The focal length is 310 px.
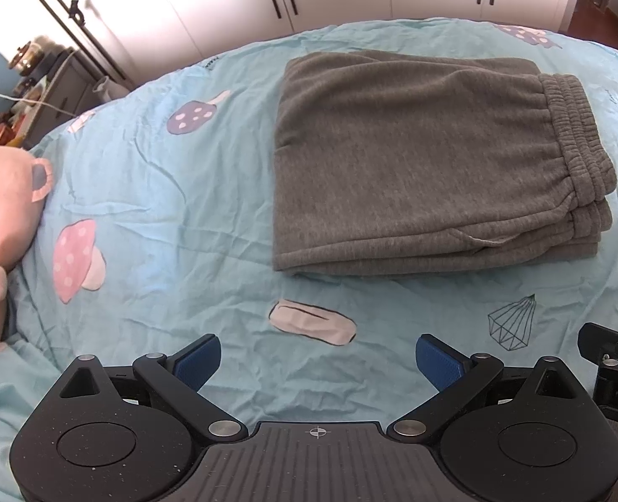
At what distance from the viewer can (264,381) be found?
0.271 m

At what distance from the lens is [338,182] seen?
282 mm

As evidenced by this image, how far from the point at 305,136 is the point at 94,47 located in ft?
4.228

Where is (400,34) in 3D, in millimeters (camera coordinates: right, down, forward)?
(140, -342, 391)

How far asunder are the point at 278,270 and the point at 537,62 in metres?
0.490

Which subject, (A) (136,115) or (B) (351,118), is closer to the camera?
(B) (351,118)

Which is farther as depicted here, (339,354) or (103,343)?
(103,343)

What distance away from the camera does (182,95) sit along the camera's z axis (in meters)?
0.441

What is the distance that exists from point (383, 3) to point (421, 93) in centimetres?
107.0

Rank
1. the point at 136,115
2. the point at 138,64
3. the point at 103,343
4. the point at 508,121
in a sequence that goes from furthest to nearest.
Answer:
1. the point at 138,64
2. the point at 136,115
3. the point at 103,343
4. the point at 508,121

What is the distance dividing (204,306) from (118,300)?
0.133 meters

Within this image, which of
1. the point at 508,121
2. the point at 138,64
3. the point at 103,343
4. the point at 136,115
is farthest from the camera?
the point at 138,64

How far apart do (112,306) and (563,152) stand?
0.526 metres

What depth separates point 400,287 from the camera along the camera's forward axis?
27.2 cm

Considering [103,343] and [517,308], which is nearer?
[517,308]

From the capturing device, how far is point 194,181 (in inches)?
14.45

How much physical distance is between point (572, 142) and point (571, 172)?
0.107 feet

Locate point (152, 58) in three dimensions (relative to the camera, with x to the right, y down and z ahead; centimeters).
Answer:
(-68.3, -83.8, 105.2)

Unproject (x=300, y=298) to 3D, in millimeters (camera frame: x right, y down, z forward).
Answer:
(-8, 44, 291)

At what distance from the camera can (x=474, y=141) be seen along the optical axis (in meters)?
0.257

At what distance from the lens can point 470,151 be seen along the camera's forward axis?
0.258 metres

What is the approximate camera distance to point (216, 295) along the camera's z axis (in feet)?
1.044

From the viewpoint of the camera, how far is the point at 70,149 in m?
0.468
